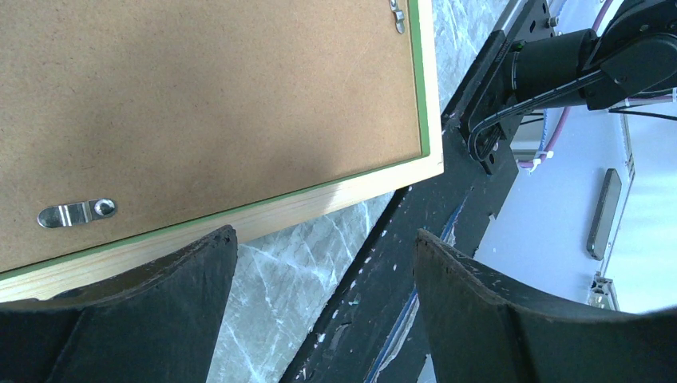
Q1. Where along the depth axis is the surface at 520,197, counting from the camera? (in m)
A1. 0.373 m.

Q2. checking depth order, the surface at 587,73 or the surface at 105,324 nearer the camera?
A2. The surface at 105,324.

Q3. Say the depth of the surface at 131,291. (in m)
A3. 0.078 m.

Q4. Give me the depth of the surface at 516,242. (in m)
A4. 0.376 m.

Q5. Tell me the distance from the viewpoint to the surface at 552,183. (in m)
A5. 0.434 m.

